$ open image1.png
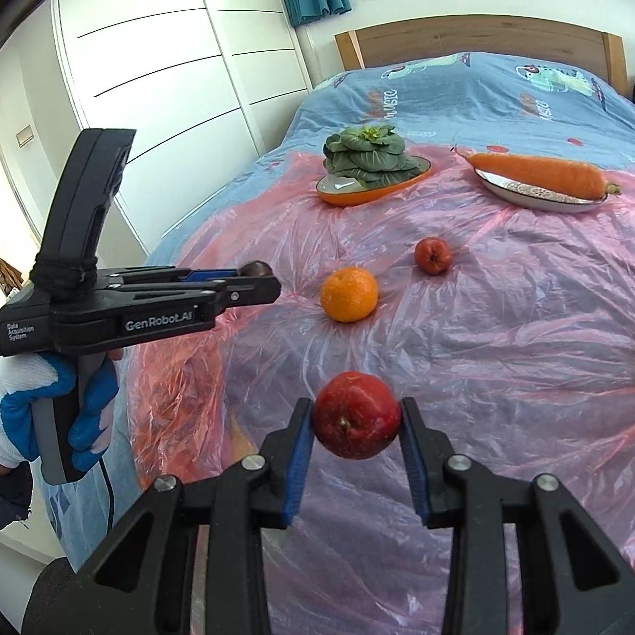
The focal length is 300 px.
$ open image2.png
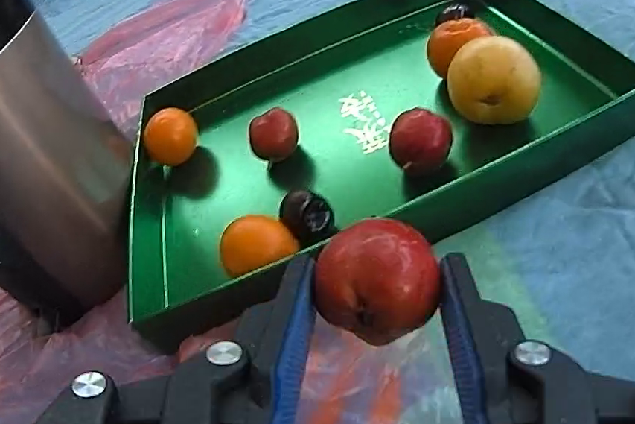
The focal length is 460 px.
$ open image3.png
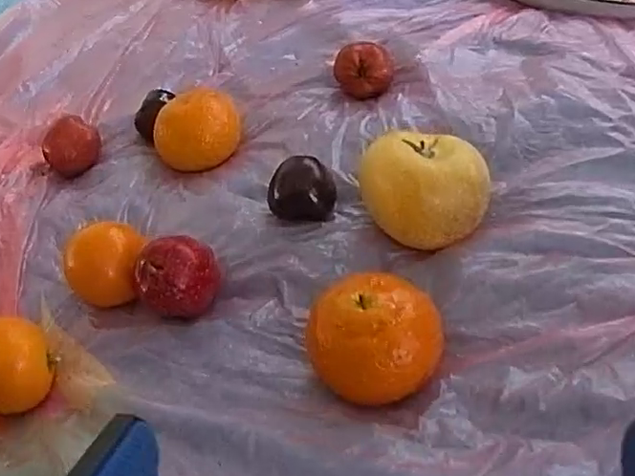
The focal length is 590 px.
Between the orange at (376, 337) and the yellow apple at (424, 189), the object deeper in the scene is the yellow apple.
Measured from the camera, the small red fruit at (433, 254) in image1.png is 23 centimeters away.
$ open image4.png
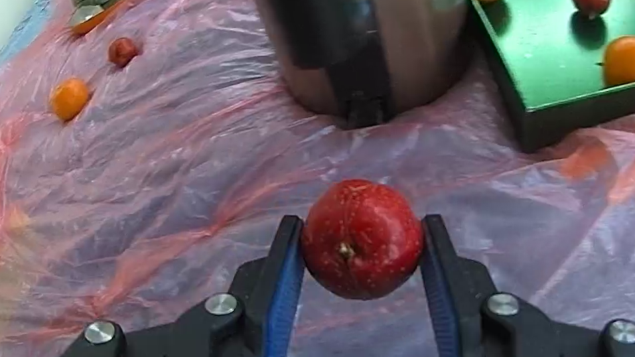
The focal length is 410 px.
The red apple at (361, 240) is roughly 3 centimeters across.
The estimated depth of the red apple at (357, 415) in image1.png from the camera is 10 centimeters.
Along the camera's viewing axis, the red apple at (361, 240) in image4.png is 10 centimeters out.
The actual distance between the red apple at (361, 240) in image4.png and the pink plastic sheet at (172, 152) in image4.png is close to 22 centimeters.
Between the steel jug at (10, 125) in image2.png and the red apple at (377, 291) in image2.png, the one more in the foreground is the red apple.
